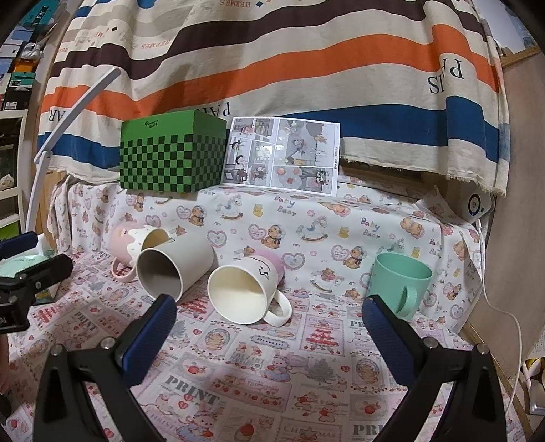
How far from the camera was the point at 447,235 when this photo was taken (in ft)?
0.88

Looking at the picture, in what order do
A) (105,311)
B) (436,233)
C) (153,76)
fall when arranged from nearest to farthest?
(105,311) → (436,233) → (153,76)

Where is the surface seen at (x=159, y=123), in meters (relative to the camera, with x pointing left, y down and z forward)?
(0.183, -0.162, 0.300)

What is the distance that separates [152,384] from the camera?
5.39 inches

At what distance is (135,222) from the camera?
1.229 feet

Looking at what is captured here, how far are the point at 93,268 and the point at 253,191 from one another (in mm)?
344

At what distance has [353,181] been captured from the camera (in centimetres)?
40.7

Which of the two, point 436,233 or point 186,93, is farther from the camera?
point 186,93

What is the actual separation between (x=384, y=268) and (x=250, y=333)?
0.610 ft

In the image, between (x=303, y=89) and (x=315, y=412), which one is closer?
(x=315, y=412)

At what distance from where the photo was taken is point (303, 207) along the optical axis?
317 millimetres

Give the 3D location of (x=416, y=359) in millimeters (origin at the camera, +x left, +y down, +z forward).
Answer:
(-50, 47, 51)

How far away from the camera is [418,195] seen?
1.274 feet

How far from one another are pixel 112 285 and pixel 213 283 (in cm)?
18.9

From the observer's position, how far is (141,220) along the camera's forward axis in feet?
1.22

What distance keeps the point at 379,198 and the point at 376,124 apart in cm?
14.3

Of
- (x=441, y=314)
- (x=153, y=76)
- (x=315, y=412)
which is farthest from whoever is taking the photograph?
(x=153, y=76)

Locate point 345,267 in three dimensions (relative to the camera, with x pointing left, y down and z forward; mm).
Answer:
(-115, 72, 327)

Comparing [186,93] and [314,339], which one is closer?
[314,339]

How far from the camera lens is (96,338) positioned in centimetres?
16.4

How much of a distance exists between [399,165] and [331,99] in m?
0.20

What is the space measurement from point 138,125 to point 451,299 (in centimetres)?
66.5

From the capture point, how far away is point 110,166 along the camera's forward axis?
0.41 meters
